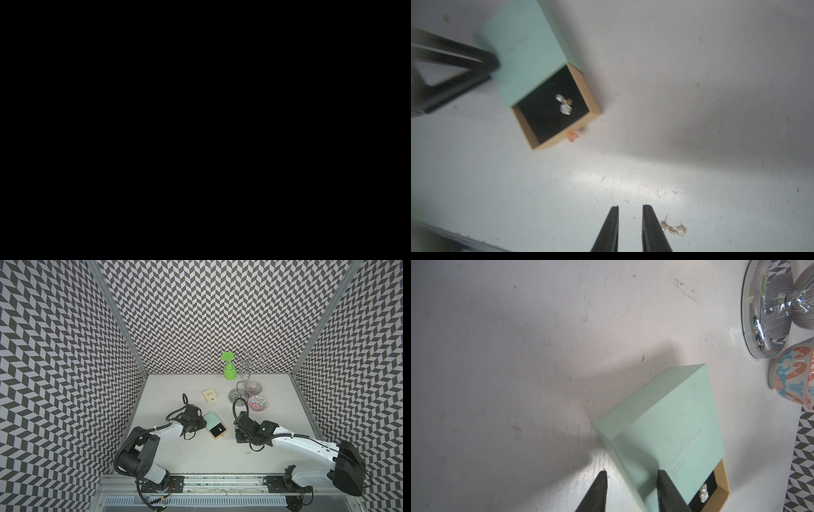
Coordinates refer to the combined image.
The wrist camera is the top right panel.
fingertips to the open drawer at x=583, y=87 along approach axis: 10.3 centimeters.
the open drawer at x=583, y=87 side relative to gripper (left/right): Left.
